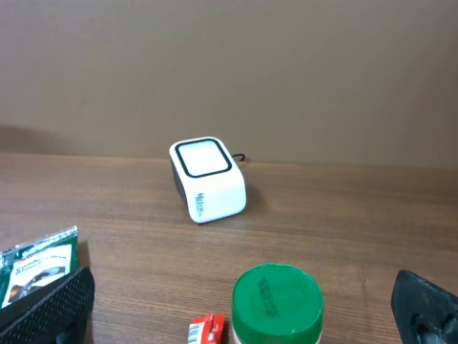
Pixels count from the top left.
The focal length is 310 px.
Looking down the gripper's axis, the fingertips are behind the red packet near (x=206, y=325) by 129mm.
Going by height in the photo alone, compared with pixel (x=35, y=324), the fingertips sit higher.
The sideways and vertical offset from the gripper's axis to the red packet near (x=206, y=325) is 35mm left and 177mm down.
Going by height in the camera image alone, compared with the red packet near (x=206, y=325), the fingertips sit higher.
